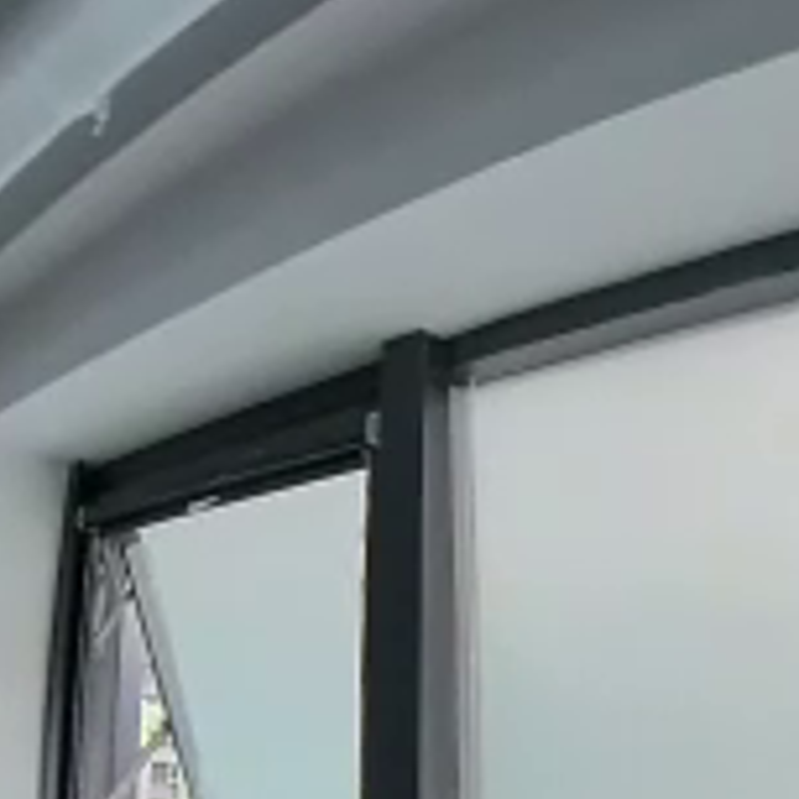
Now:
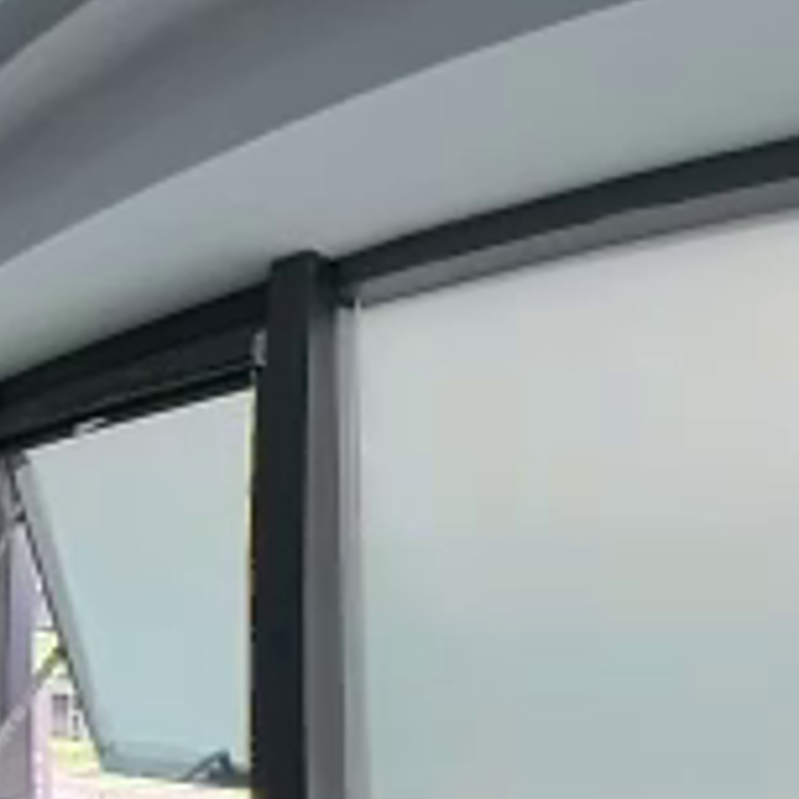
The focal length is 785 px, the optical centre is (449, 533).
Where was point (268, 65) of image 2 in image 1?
[378, 148]
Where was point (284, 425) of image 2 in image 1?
[397, 503]
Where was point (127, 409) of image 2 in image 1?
[241, 488]
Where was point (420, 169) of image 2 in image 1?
[530, 246]
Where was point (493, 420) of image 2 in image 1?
[608, 496]
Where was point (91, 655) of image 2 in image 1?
[197, 729]
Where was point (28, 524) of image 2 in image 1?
[138, 601]
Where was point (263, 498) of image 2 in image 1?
[376, 576]
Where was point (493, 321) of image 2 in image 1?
[605, 396]
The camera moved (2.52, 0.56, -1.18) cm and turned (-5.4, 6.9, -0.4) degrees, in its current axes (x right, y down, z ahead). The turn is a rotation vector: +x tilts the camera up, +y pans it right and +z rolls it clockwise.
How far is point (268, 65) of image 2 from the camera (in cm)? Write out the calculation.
In image 1: (378, 148)
Lens distortion: too large to triangulate
Estimated depth: about 78.0 cm
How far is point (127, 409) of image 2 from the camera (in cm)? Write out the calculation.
In image 1: (241, 488)
Lens distortion: too large to triangulate
Estimated depth: about 122.7 cm
